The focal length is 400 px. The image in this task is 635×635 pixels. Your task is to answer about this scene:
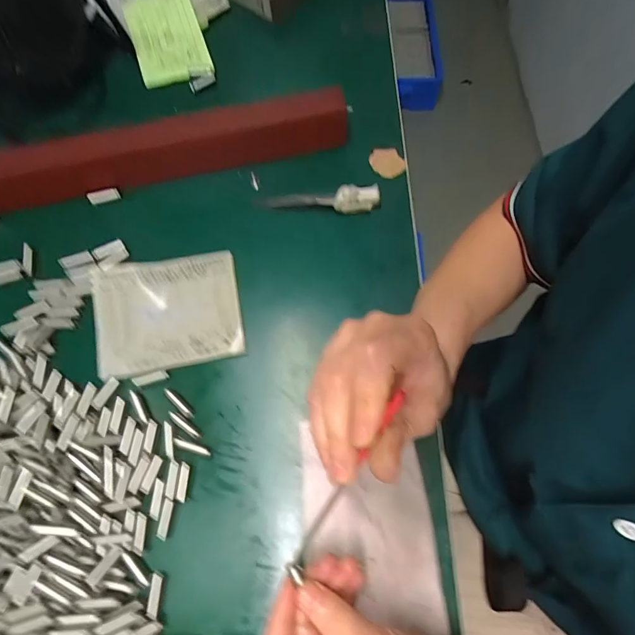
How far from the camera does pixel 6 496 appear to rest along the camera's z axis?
0.857ft

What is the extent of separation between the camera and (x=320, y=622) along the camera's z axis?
0.196m

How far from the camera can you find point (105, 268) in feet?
1.105

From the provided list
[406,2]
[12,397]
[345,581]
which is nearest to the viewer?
[345,581]

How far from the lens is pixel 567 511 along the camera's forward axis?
0.181 m

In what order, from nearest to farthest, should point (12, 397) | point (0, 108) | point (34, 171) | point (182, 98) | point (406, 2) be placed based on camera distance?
point (12, 397) → point (34, 171) → point (0, 108) → point (182, 98) → point (406, 2)

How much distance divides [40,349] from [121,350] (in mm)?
58

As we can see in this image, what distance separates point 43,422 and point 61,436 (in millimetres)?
21

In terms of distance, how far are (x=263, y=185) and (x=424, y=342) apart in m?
0.254

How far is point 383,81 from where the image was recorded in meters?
0.506

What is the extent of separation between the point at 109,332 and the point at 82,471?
0.343 feet

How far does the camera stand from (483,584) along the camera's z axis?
1.129ft

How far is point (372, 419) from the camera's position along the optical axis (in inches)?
6.37

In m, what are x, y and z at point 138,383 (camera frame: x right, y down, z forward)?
(-0.131, 0.051, 0.300)

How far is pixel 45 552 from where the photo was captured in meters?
0.247

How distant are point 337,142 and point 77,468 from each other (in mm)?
330

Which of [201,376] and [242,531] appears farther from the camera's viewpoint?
[201,376]

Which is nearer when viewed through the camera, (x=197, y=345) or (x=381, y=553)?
(x=381, y=553)

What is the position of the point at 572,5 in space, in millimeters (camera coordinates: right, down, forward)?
(516, -616, 859)

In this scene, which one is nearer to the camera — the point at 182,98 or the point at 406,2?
the point at 182,98

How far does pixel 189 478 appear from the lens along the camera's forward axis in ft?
0.895

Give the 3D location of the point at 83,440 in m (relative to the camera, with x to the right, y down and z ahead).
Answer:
(-0.160, 0.087, 0.278)

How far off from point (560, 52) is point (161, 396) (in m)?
1.116
